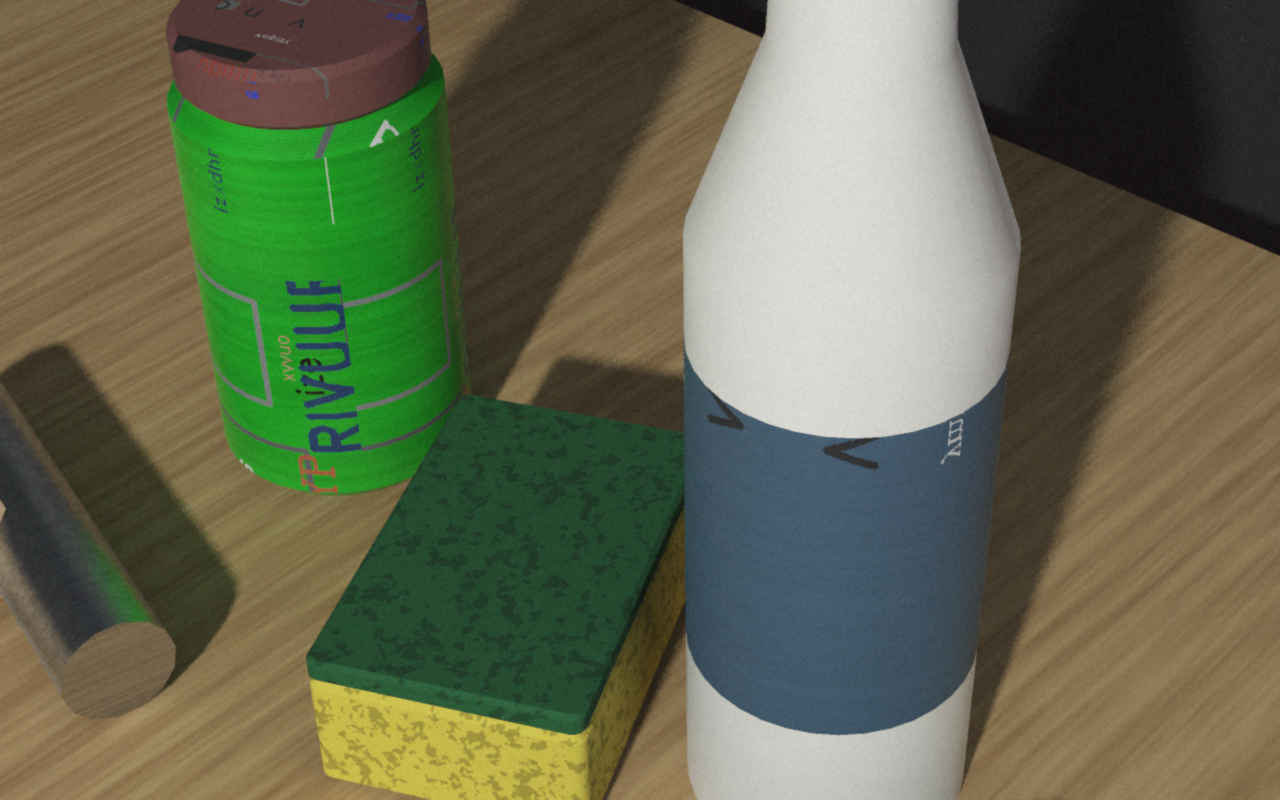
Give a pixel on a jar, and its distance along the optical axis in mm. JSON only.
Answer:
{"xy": [321, 232], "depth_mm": 487}

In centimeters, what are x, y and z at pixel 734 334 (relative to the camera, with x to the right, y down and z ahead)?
(1.6, -1.1, 37.3)

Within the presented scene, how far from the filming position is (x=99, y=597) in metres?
0.477

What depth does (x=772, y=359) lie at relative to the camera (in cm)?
37.0

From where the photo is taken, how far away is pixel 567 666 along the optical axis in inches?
17.44

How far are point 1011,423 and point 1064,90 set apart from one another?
0.209 metres

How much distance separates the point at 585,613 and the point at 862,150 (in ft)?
0.468

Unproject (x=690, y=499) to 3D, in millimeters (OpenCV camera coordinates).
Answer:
(10, 19, 414)

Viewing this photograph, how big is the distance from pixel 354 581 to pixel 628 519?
6.2cm

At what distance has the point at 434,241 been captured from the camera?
1.668 ft

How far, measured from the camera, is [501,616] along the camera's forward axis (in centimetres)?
45.5

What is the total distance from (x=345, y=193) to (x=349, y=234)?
1.1 cm

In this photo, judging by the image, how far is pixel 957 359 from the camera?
0.372m

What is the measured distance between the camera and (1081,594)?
1.673 ft

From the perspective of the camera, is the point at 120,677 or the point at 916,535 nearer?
the point at 916,535

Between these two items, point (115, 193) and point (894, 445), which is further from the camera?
point (115, 193)

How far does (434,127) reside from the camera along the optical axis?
1.622 ft

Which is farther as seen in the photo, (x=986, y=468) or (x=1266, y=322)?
(x=1266, y=322)
